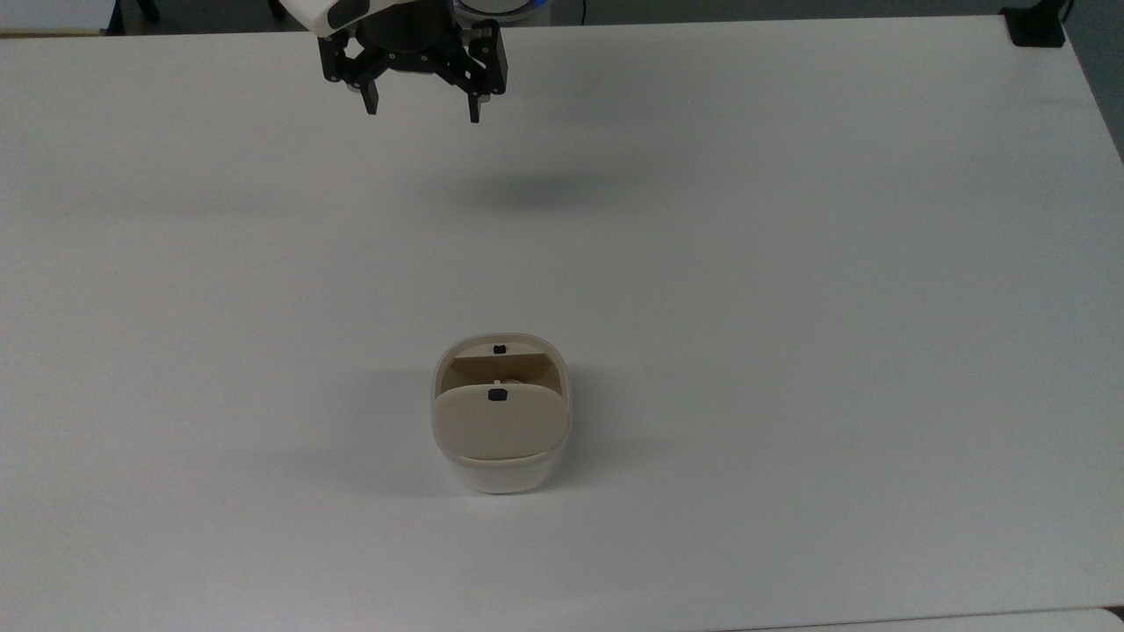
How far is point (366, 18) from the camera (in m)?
0.571
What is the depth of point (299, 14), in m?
0.512
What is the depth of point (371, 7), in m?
0.531
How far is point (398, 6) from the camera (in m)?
0.555
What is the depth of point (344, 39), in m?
0.632
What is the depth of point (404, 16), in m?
0.561
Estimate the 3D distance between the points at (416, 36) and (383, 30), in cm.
2.4
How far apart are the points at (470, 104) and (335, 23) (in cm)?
17.8
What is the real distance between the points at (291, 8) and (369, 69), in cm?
13.2
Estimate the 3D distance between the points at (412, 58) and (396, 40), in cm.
5.4
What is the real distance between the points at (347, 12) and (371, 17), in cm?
4.5
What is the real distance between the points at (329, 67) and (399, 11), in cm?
12.3
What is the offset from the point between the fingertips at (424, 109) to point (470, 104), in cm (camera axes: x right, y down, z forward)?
4.5, 0.3, -2.8
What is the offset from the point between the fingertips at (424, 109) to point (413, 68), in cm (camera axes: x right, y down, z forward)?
0.2, -1.6, -6.7
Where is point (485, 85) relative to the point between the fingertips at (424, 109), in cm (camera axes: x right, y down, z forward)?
6.0, -0.8, -4.5
